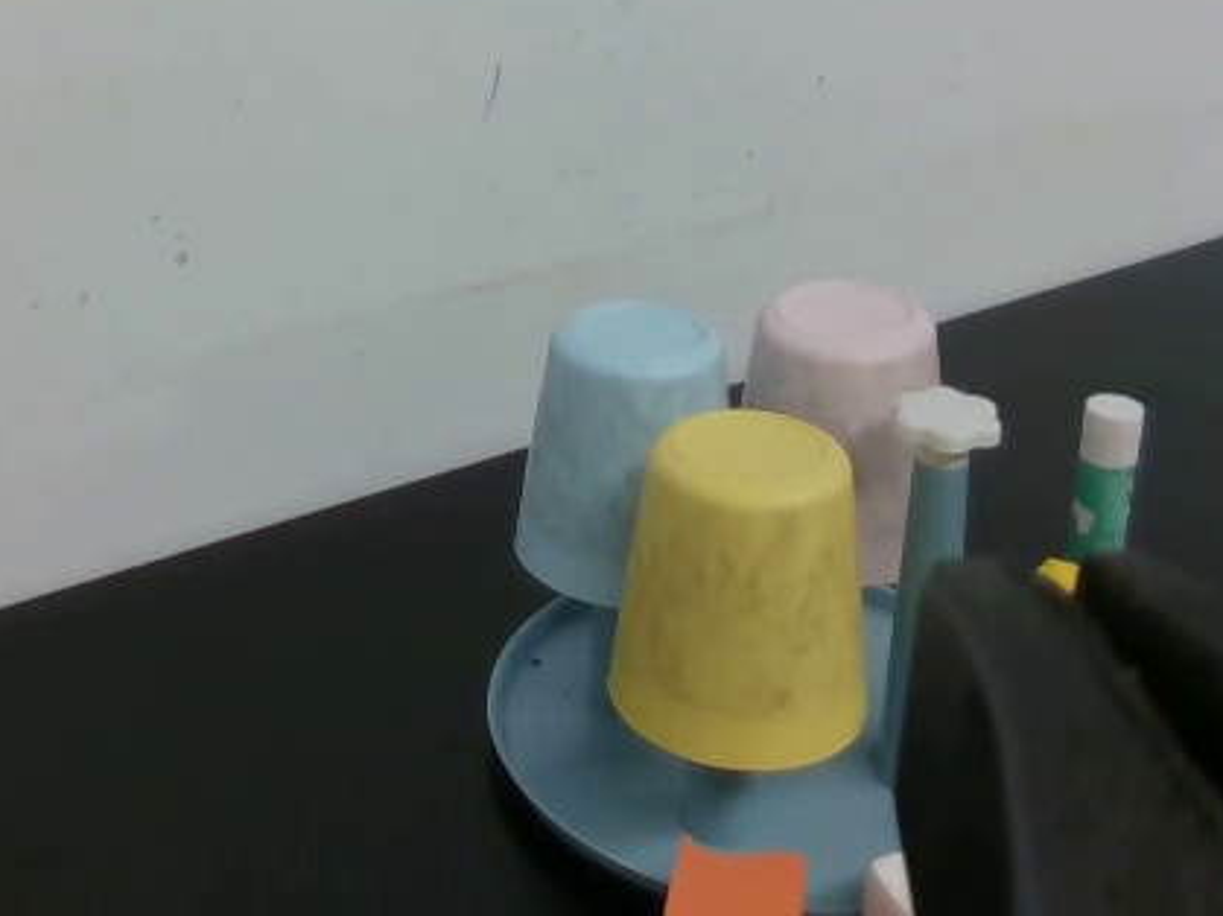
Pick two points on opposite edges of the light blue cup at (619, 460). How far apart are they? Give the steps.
Real span ≈ 10.1 cm
Edges: (592, 602), (651, 304)
Span in pixels = √((651 - 592)² + (602 - 304)²) = 304 px
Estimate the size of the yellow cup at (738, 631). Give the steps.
Real span ≈ 9.2 cm
Edges: (738, 412), (738, 768)
Span in pixels = 768 - 412 = 356 px
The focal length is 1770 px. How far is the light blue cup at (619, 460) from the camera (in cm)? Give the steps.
Distance from the camera = focal length × real span / span in pixels = 1770 × 10.1 / 304 = 58.8 cm
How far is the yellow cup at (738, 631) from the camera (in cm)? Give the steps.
Distance from the camera = focal length × real span / span in pixels = 1770 × 9.2 / 356 = 45.7 cm
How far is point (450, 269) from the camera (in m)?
0.759
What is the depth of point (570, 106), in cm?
76.0
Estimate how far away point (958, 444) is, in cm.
51.9
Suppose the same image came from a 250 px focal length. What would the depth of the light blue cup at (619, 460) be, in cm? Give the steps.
Distance from the camera = focal length × real span / span in pixels = 250 × 10.1 / 304 = 8.3 cm
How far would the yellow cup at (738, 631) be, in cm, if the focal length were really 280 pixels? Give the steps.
Distance from the camera = focal length × real span / span in pixels = 280 × 9.2 / 356 = 7.2 cm
